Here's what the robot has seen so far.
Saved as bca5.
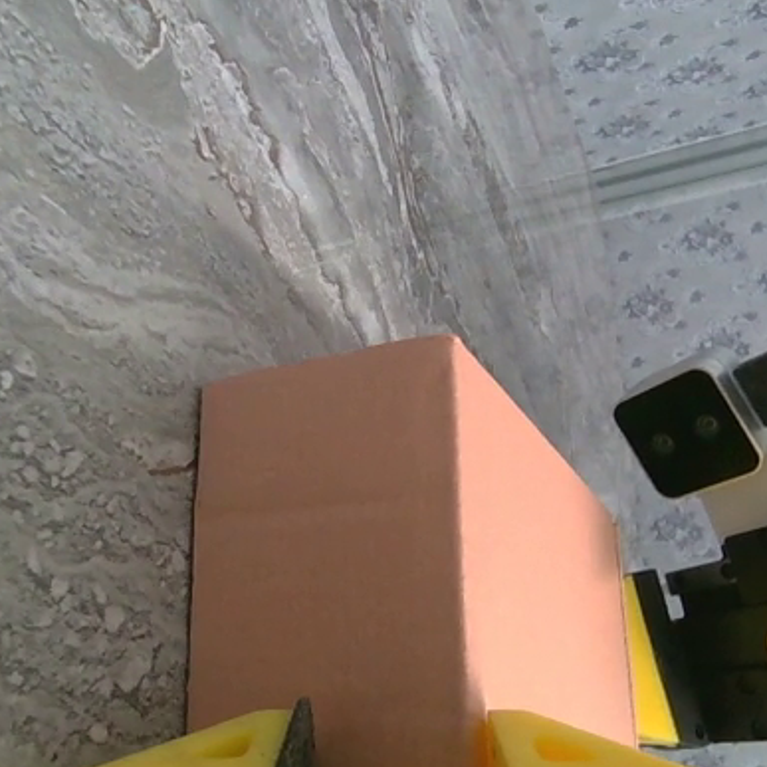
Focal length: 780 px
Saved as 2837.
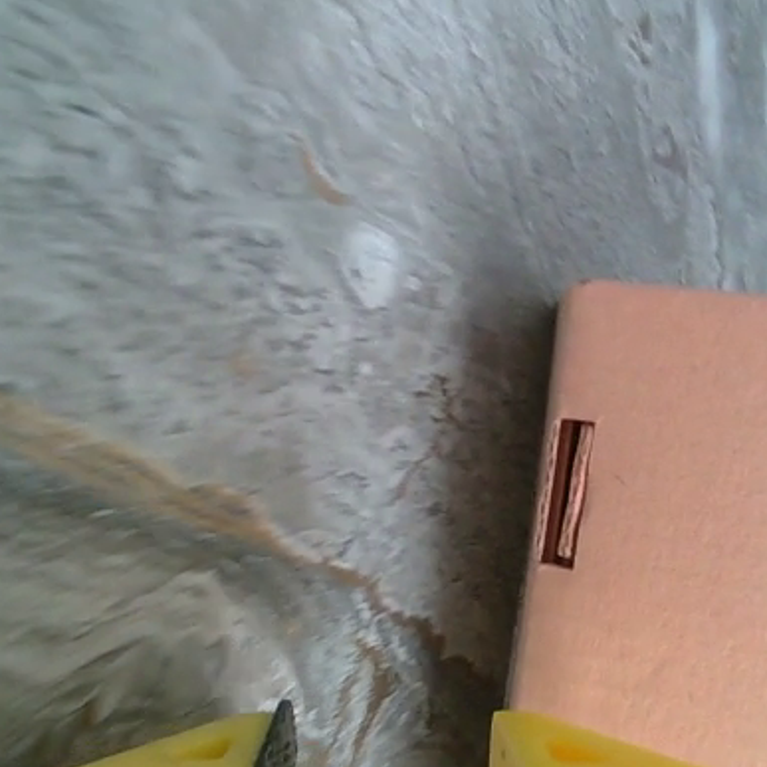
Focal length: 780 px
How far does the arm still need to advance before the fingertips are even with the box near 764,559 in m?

0.02

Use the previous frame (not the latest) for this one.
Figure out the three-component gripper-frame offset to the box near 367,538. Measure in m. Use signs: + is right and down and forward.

(+0.00, -0.02, +0.02)

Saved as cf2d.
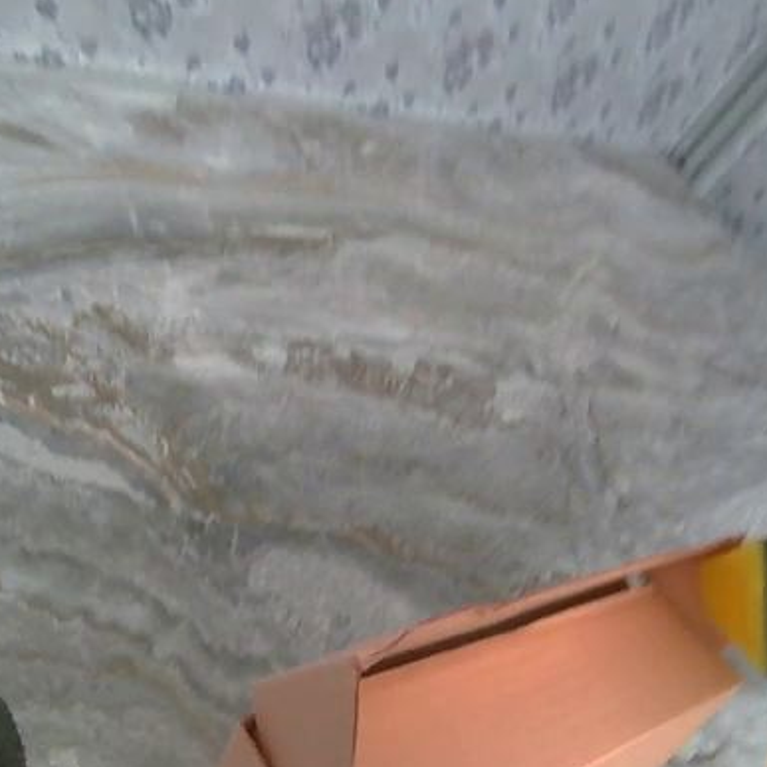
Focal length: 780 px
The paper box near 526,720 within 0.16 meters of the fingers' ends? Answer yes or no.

yes

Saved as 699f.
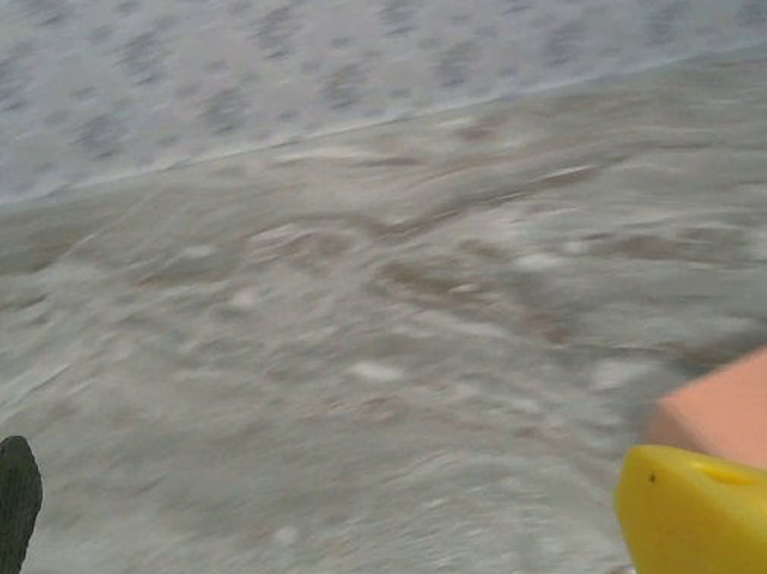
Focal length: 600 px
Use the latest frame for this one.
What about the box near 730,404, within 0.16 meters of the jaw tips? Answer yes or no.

no

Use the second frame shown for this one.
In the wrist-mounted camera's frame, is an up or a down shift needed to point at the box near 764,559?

up

